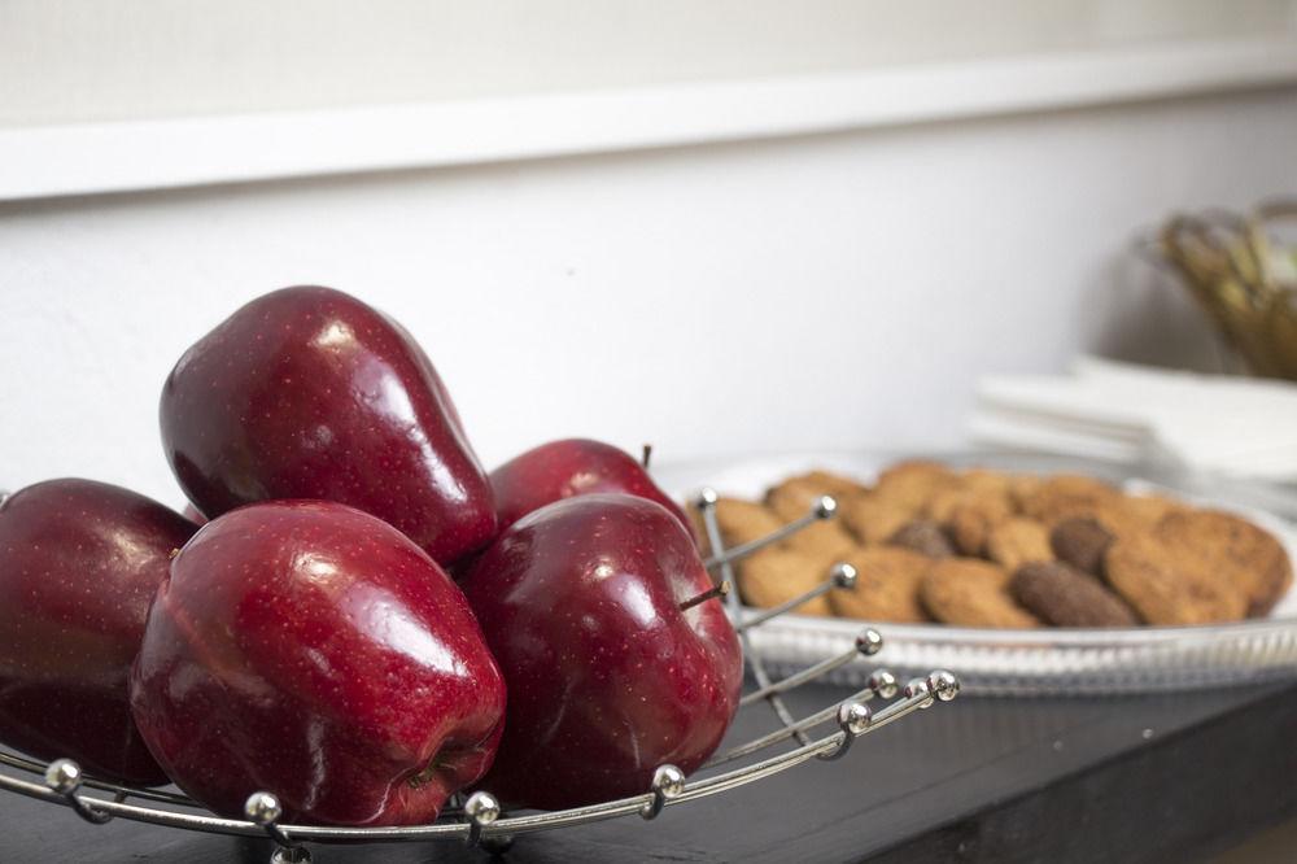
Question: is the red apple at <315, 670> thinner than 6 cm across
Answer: No

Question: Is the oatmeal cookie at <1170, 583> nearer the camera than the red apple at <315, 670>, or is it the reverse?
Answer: The red apple

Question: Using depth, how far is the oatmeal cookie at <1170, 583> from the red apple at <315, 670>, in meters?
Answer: 0.399 m

